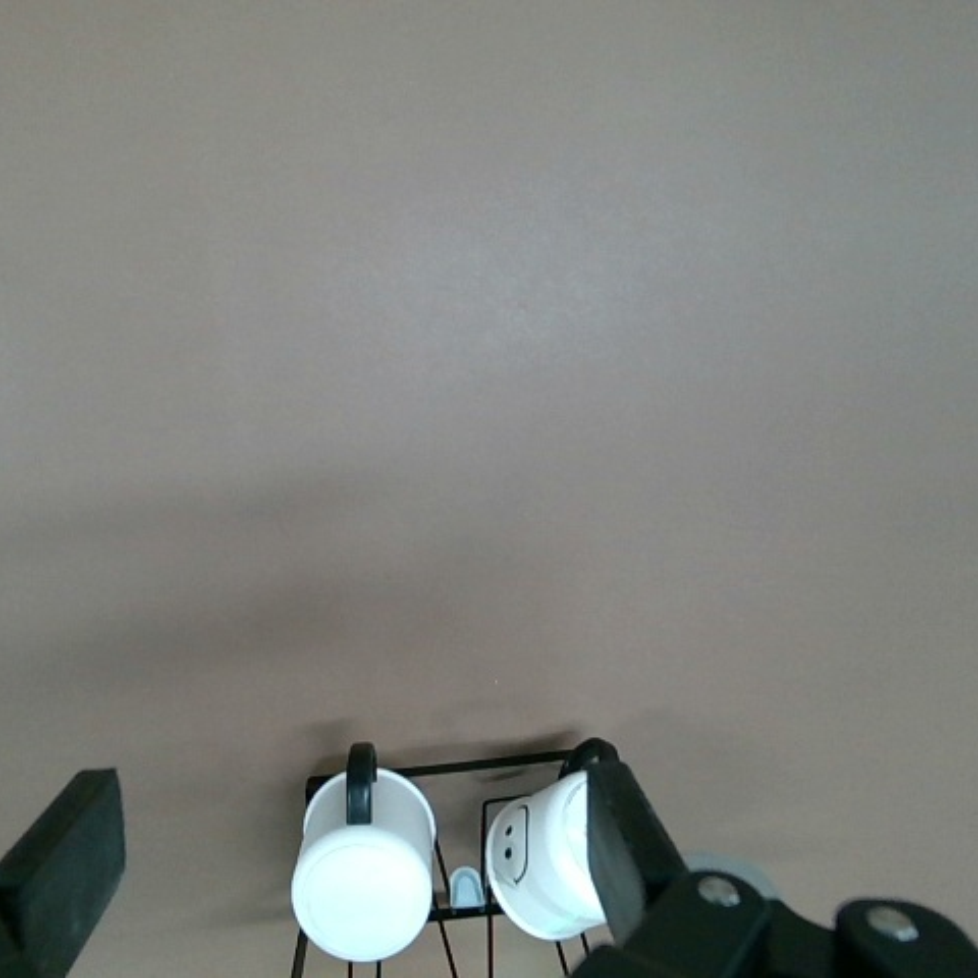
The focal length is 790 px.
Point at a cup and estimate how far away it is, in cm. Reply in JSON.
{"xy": [359, 887], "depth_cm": 48.1}
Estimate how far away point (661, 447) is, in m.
0.590
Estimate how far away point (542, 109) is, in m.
0.549
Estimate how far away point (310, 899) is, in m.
0.481
